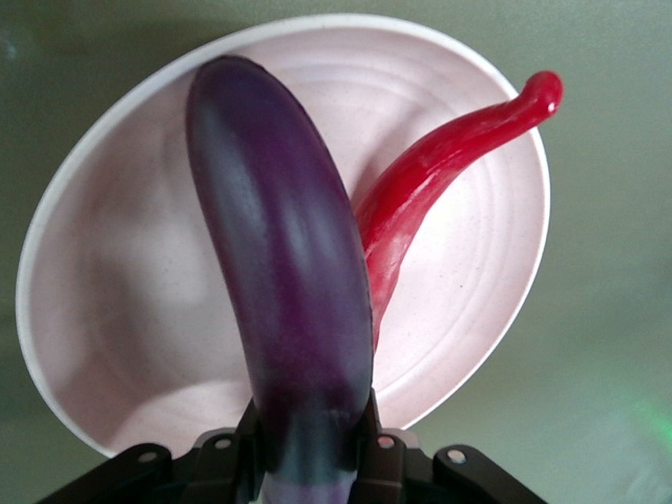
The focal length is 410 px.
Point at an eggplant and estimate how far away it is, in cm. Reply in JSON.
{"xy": [280, 223], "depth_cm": 9.3}
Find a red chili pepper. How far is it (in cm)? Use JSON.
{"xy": [395, 205], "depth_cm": 14.6}
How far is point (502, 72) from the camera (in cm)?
16.3
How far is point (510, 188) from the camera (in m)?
0.169
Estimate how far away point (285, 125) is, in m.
0.095
